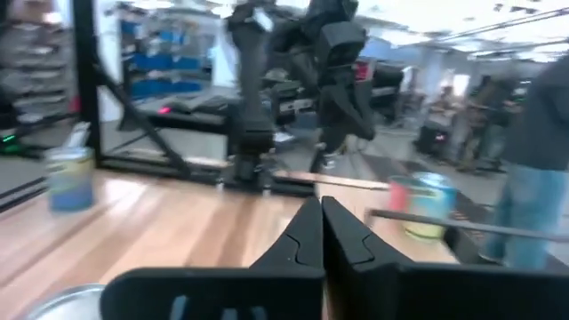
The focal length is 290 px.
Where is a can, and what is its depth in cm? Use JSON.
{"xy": [69, 167], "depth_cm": 47.0}
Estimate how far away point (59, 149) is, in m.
0.50
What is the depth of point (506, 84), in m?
3.77
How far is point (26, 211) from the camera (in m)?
0.48
